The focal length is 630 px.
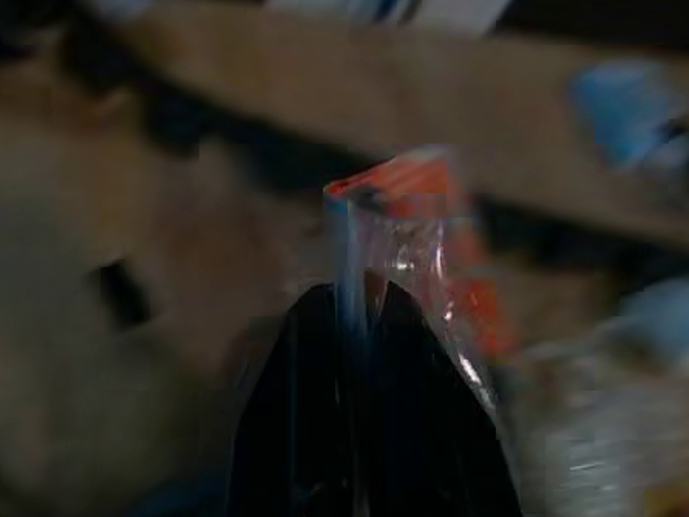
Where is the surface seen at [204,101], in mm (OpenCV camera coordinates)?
(-72, -81, 315)

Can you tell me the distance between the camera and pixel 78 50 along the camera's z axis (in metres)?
0.300

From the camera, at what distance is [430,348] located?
8.5 cm

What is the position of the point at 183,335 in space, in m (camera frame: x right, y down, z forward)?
(-0.066, 0.031, 0.256)

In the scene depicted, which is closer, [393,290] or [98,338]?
[393,290]

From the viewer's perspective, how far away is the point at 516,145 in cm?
38.3

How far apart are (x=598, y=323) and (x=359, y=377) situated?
0.267 m

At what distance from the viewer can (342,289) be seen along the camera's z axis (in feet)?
0.327

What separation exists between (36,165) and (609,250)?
29.0cm

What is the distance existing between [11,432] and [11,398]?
1.2 centimetres

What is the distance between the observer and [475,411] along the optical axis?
0.256 feet

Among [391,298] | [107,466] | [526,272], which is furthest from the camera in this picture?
[526,272]

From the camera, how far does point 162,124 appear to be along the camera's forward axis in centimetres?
29.9

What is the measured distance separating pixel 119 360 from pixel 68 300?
1.28 inches

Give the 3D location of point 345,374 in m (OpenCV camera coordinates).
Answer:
(0.000, 0.015, 0.083)

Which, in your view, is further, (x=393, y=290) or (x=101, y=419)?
(x=101, y=419)

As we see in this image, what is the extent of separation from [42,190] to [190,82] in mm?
99

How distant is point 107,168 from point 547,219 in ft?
0.763

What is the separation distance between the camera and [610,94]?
43.2 centimetres

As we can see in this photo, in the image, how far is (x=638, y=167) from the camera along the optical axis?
0.410 meters

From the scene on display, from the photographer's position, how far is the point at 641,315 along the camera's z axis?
1.084 ft

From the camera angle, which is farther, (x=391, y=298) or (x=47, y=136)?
(x=47, y=136)

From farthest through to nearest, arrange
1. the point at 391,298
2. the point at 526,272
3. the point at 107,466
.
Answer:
the point at 526,272 → the point at 107,466 → the point at 391,298
